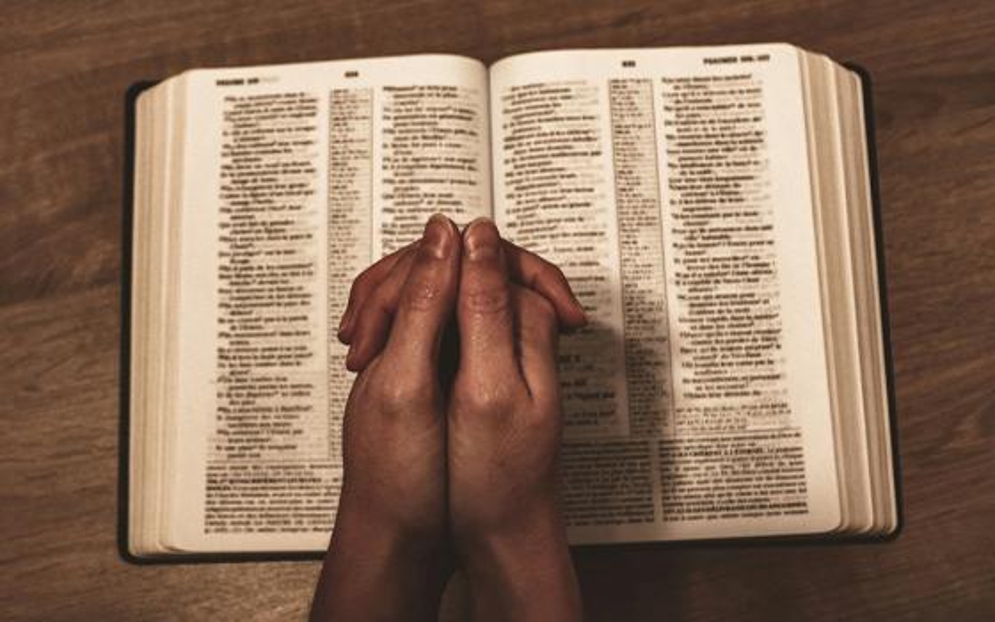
Q: distance from the open book's right page @ (x=676, y=283) to the open bible @ (x=569, y=183)? Use cm.
A: 6.3 centimetres.
Q: how big is the open bible @ (x=569, y=183) lengthwise
Use cm.
A: 32.0 centimetres.
Q: Give me the range from the camera to the open bible @ (x=569, y=183). Use cm.
A: 57.3 centimetres.
Q: Camera distance of the open book's right page @ (x=676, y=283)? Use cm.
A: 57.3 centimetres.
Q: So how long's the bible page @ (x=295, y=272)? Use cm.
A: 22.0 centimetres.
